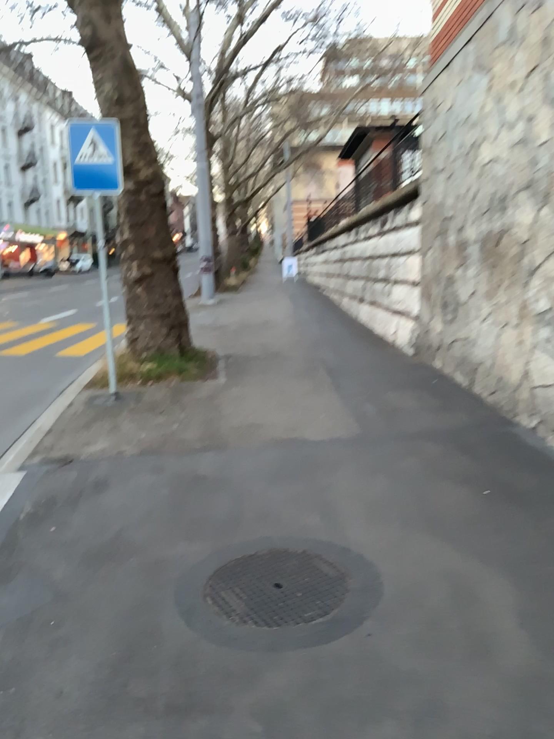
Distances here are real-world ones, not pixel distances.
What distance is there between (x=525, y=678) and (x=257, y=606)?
109 centimetres

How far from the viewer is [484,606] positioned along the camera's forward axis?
259cm

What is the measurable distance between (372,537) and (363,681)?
1106mm

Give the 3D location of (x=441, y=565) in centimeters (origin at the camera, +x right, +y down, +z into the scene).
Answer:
(79, 97, 292)

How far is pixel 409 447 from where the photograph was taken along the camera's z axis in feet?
14.8

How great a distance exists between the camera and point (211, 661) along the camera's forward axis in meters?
2.35

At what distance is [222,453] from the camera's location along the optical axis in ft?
15.5

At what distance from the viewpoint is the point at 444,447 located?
4.47 metres

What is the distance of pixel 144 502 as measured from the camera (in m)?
3.87

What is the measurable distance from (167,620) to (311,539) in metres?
0.93

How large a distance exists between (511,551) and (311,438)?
207 centimetres

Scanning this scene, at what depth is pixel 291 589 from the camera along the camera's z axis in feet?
9.18

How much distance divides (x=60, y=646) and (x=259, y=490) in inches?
66.3

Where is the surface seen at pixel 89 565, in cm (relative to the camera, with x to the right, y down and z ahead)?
(-94, 103, 312)

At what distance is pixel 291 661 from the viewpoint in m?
2.31

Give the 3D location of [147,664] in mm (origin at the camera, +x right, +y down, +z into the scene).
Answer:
(-491, 1155, 2354)

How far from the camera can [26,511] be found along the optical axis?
3844 millimetres
